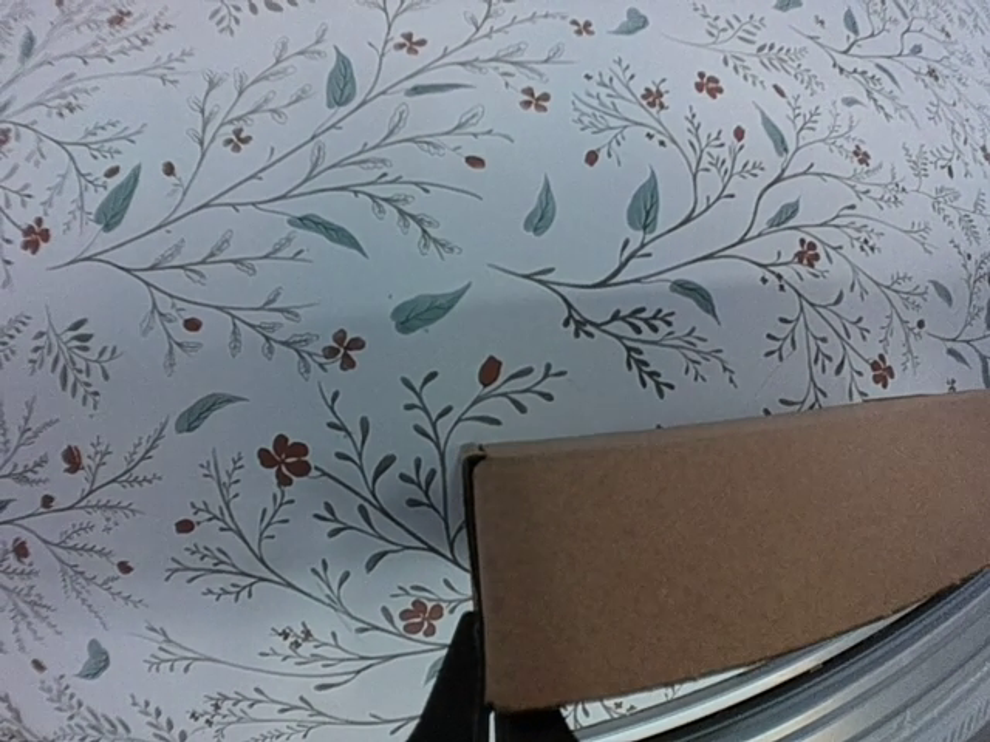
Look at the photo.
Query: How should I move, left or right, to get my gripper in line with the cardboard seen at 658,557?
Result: Right
